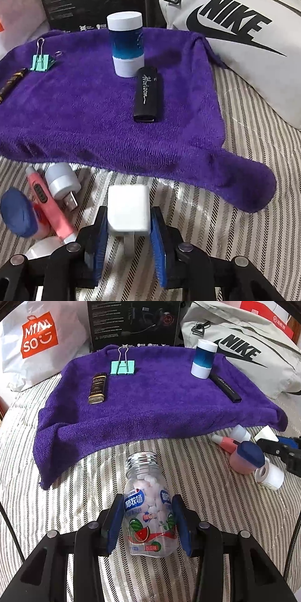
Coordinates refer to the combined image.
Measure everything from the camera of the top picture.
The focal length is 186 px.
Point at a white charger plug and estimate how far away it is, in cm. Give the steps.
Pixel: (128, 208)
Opposite edges: (107, 221), (150, 219)
Size in pixels = √((150 − 107)² + (221 − 219)²) = 43 px
Real size ≈ 2.4 cm
Depth = focal length × real size ÷ size in pixels = 186 × 2.4 ÷ 43 = 10.4 cm
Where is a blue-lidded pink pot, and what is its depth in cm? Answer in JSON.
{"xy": [20, 211], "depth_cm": 9.8}
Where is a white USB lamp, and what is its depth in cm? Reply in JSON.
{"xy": [62, 186], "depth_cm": 11.8}
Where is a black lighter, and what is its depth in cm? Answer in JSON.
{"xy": [147, 95], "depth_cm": 16.2}
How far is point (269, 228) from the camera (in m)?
0.105
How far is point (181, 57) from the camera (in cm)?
19.9
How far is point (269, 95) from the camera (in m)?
0.155
